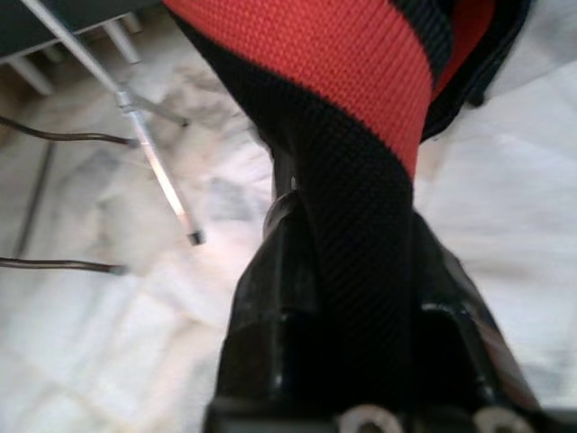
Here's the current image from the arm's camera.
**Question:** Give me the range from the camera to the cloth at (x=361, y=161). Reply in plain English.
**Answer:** Its depth is about 2.2 inches.

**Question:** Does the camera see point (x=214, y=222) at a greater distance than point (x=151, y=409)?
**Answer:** yes

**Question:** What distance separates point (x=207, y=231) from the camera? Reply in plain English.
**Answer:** About 36.9 inches.

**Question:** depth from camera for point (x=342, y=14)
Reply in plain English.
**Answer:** Close to 2.1 inches.

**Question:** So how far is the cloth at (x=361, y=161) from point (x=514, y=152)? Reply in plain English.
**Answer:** roughly 37.8 inches

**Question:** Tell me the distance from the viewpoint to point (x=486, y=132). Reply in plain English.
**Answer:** That's 35.1 inches.

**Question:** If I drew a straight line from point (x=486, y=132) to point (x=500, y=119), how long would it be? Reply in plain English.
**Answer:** Roughly 2.0 inches in a straight line.

